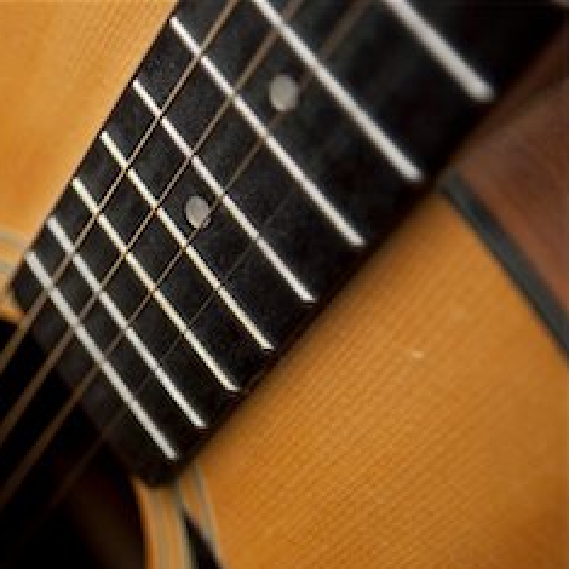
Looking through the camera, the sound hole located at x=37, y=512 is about 0.52 m away.
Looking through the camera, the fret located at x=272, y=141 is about 0.40 m away.
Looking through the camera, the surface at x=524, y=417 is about 0.40 m away.
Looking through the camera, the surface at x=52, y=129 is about 0.45 m away.
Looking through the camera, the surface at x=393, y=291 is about 0.41 m away.
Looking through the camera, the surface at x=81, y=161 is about 0.44 m away.
